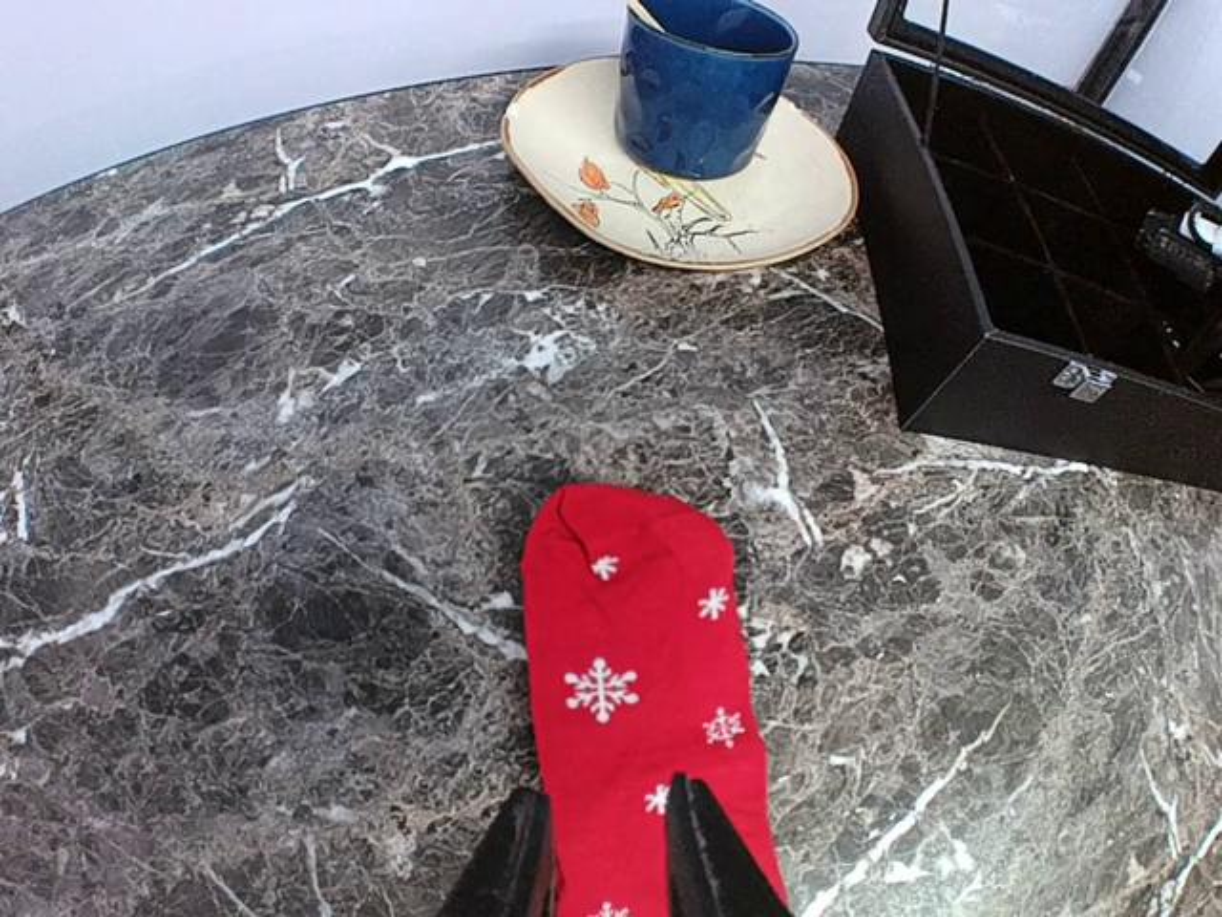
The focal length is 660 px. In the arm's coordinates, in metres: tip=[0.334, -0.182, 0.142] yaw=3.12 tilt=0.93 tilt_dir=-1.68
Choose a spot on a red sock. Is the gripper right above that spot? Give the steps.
Red sock: at (631, 572)
Going straight down, the gripper lands at: (561, 797)
Gap right in the image: about 0.023 m
Gap up in the image: about 0.080 m
Image right, in the arm's axes = (cos(yaw), sin(yaw)) = (cos(3.12), sin(3.12)) = (-1.000, 0.022)
Image up, in the arm's axes = (-sin(yaw), cos(yaw)) = (-0.022, -1.000)
Move = gap right * image right + gap up * image up = 0.023 * (-1.000, 0.022) + 0.080 * (-0.022, -1.000) = (-0.025, -0.079) m
Goal = tip + move = (0.334, -0.182) + (-0.025, -0.079) = (0.309, -0.261) m
Length of the move = sqrt((-0.025)^2 + (-0.079)^2) = 0.083 m
Lined up (within 0.02 m)? 0.083 >= 0.02, so no
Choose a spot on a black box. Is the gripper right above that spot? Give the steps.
Black box: at (999, 297)
Going straight down, the gripper lands at: (561, 797)
Gap right in the image: about 0.224 m
Gap up in the image: about 0.219 m
Image right, in the arm's axes = (cos(yaw), sin(yaw)) = (cos(3.12), sin(3.12)) = (-1.000, 0.022)
Image up, in the arm's axes = (-sin(yaw), cos(yaw)) = (-0.022, -1.000)
Move = gap right * image right + gap up * image up = 0.224 * (-1.000, 0.022) + 0.219 * (-0.022, -1.000) = (-0.229, -0.214) m
Goal = tip + move = (0.334, -0.182) + (-0.229, -0.214) = (0.105, -0.396) m
Length of the move = sqrt((-0.229)^2 + (-0.214)^2) = 0.313 m
Lined up (within 0.02 m)? 0.313 >= 0.02, so no
